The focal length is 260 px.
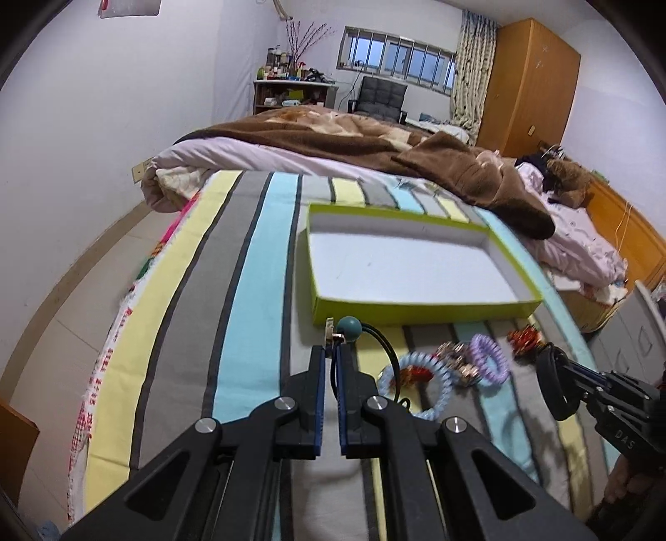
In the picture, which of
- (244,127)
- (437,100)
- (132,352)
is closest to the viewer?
(132,352)

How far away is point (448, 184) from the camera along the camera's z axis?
60.8 centimetres

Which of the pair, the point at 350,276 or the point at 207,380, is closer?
the point at 207,380

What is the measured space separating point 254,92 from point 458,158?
7.066 ft

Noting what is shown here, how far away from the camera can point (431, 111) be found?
2.04m

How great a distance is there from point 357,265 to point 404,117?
242.8 cm

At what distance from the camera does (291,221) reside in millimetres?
312

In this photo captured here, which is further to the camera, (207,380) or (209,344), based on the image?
(209,344)

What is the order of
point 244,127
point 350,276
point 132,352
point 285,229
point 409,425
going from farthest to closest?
point 244,127 → point 285,229 → point 350,276 → point 132,352 → point 409,425

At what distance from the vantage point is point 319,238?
0.29 meters

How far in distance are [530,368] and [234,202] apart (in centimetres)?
42.4

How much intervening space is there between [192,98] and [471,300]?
1.82 meters

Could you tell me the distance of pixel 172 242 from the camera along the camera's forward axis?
24.9 cm

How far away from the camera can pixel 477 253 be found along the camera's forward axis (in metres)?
0.33

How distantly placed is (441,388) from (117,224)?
1.45 meters

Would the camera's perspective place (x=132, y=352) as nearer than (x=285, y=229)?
Yes

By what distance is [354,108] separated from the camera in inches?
81.83

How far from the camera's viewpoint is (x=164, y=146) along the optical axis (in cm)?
109.5

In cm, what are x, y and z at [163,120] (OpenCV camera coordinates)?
(-93.1, -93.8, 98.4)

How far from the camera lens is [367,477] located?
0.421 ft

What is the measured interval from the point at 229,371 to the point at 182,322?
0.202ft

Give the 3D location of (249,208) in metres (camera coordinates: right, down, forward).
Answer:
(-0.106, -0.105, 0.322)

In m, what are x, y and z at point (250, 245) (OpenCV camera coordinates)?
(-0.085, -0.045, 0.269)
